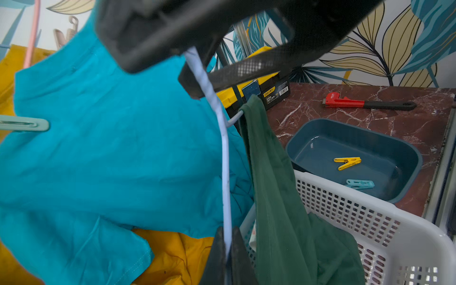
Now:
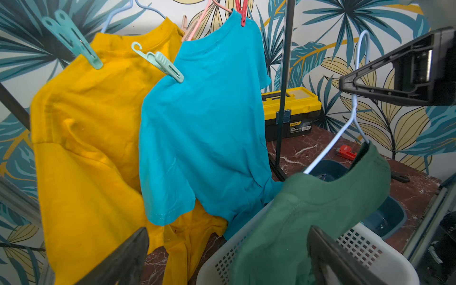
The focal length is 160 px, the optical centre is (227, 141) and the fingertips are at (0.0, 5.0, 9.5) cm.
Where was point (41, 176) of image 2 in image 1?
out of view
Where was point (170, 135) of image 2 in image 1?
[68, 201]
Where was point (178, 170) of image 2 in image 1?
[107, 232]
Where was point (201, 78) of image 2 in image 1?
[84, 107]
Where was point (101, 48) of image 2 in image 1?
out of view
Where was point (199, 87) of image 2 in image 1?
[88, 120]
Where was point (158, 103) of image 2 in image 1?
[14, 177]
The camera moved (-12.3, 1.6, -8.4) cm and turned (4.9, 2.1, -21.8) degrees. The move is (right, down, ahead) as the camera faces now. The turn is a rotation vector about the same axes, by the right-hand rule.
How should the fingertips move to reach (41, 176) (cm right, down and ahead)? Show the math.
Match in image 1: out of view, so can't triangulate
Estimated depth ~ 14.5 cm
Right of the camera ~ -16.9 cm
Down from the camera ~ 2.9 cm
Offset = (right, down, depth) - fingertips = (-16.9, 2.9, 14.5) - (0.0, 5.0, 9.5) = (-16.9, -2.1, 5.0) cm
If I closed now, would that point be between the fingertips? no
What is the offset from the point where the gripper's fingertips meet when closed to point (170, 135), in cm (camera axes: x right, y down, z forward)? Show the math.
Match in image 1: (68, 201)
Lens distortion: small
Without the rotation = (68, 201) rotated by (-4.9, -2.1, 21.8) degrees = (38, 150)
Parallax in x = 38 - 170 = -132 px
Pixels from centre = 38 - 227 = -189 px
Depth = (focal length * move right - pixels from centre * move ahead) / parallax = (160 * (-12.3) - (-189) * (-8.4)) / (-132) = (-1968 - 1587.6) / (-132) = -3555.6 / (-132) = 26.9 cm
Right of the camera = (x - centre x) * depth / focal length = (170 - 227) * 26.9 / 160 = -9.6 cm
Down from the camera = (y - centre y) * depth / focal length = (135 - 141) * 26.9 / 160 = -1.0 cm
Offset = (right, down, depth) - fingertips = (-9.6, -1.0, 26.9) - (0.0, 5.0, 9.5) = (-9.6, -6.0, 17.4) cm
If I closed now, would that point be between the fingertips? no
